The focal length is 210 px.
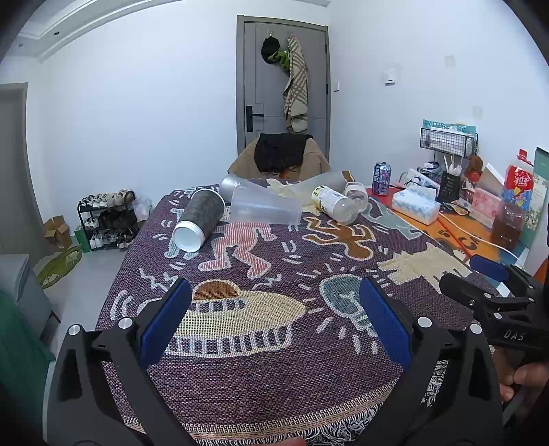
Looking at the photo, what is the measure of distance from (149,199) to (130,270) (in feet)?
5.75

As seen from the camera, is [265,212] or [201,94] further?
[201,94]

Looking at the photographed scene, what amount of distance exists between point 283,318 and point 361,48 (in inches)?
71.35

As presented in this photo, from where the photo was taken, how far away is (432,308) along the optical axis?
23.2cm

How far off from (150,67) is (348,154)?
1.93 metres

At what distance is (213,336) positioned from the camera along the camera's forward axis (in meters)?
0.22

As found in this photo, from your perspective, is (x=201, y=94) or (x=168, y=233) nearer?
(x=168, y=233)

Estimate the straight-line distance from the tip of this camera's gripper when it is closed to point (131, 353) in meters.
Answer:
0.10

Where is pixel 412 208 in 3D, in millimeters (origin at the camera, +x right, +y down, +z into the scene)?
(394, -33, 511)

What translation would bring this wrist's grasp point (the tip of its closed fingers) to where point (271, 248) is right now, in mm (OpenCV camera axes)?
(-5, 19, 271)

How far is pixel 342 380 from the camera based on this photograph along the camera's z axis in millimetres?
166

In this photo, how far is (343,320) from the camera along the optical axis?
0.24 m

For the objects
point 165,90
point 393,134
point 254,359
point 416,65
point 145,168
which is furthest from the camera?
point 145,168

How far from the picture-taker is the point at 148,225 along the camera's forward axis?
1.422 feet

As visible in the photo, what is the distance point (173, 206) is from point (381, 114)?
137.4cm

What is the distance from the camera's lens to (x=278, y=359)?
7.71 inches

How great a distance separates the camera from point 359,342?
0.685ft

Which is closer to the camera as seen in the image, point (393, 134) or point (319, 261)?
point (319, 261)

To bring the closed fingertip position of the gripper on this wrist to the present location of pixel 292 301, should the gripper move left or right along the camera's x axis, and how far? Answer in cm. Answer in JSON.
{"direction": "right", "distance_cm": 2.6}

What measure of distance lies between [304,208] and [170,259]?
36.8 cm

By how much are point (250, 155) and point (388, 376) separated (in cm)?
119.5

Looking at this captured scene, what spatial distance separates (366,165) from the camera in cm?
146.6

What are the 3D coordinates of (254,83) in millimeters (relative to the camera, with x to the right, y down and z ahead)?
(-171, -1189, 1558)

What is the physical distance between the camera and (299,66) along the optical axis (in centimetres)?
146.0

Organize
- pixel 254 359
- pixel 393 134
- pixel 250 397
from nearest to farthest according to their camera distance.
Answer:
pixel 250 397, pixel 254 359, pixel 393 134

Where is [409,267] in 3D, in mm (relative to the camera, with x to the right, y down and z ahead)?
(247, 87, 324)

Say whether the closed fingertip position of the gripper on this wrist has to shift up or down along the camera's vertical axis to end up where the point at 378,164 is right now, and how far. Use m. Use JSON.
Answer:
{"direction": "up", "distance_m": 0.230}
